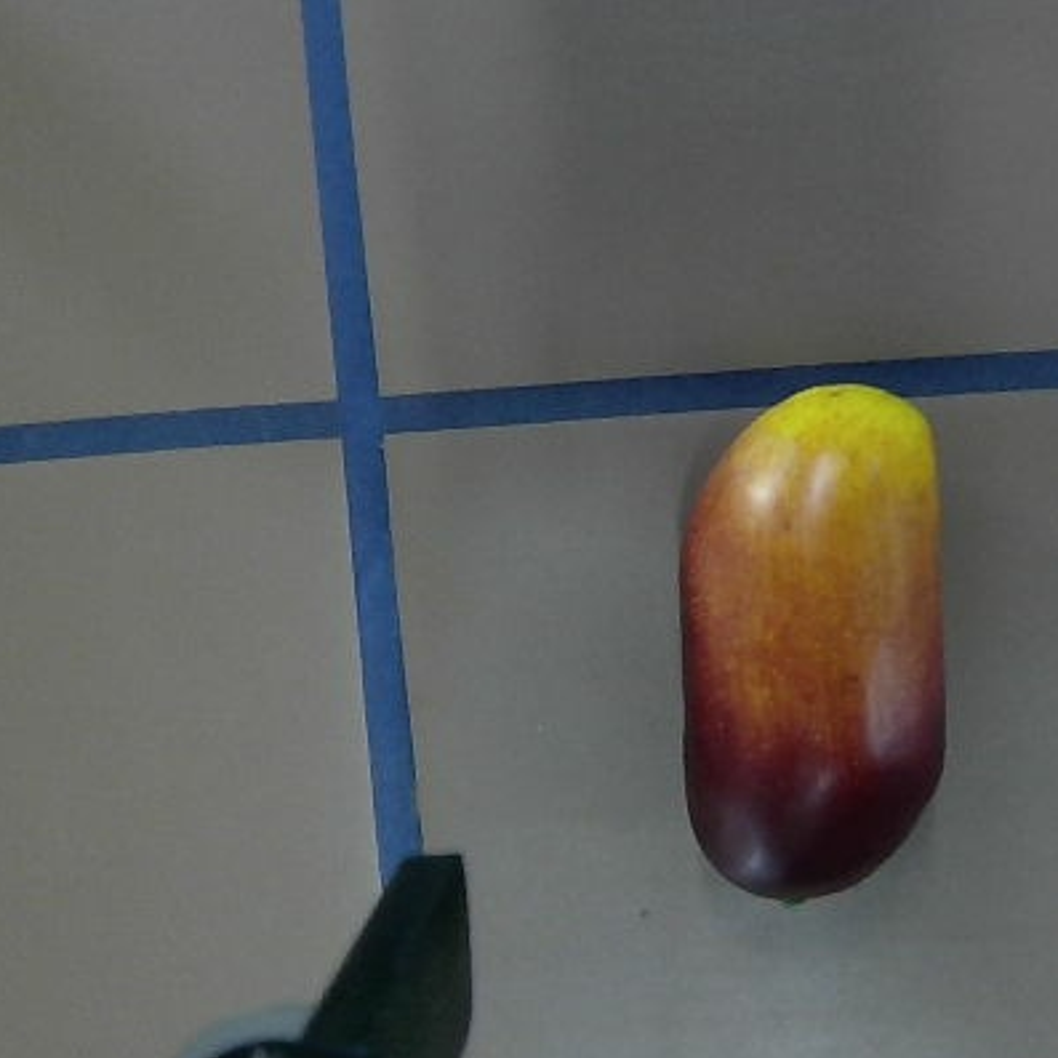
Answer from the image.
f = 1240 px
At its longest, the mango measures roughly 112 mm.
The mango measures 58 mm across.
